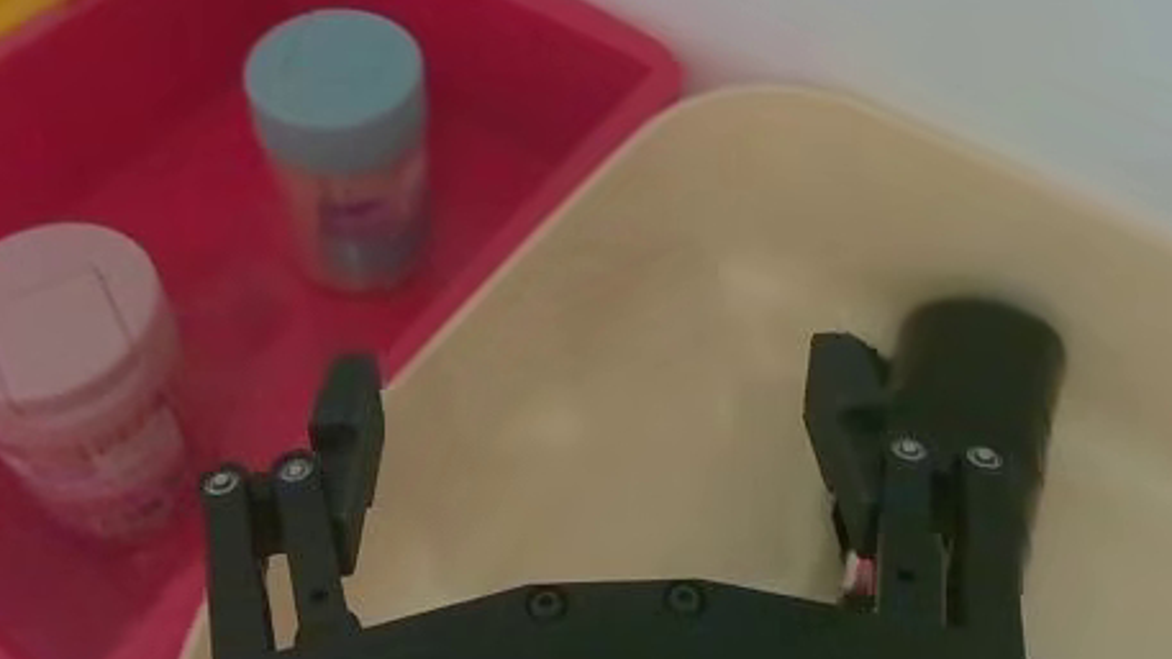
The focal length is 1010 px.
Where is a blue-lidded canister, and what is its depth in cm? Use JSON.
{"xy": [334, 80], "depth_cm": 27.7}
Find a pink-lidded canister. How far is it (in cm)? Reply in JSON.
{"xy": [50, 337], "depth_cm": 21.9}
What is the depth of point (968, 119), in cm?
28.7
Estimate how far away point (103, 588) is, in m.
0.26
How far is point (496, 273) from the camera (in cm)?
25.1
